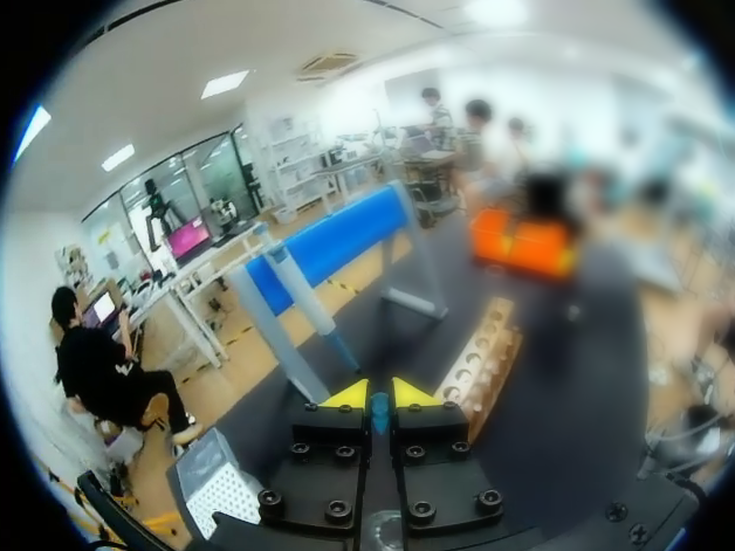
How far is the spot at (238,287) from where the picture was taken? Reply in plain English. Depth: 241 millimetres.
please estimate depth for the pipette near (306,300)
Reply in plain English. I'd estimate 266 millimetres.
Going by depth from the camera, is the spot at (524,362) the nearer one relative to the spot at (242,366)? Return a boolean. True
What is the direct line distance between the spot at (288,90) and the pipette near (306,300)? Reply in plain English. The distance is about 5312 millimetres.
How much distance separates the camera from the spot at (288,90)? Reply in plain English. It's roughly 3744 millimetres from the lens.
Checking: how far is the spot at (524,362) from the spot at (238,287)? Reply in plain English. Estimated: 442 millimetres.
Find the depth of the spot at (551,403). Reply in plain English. It's 267 millimetres away.
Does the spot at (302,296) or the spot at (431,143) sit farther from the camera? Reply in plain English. I'd go with the spot at (431,143).
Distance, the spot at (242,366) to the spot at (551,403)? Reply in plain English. Around 1789 millimetres, point to point.
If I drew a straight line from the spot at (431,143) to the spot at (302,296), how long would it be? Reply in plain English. They're about 2976 millimetres apart.
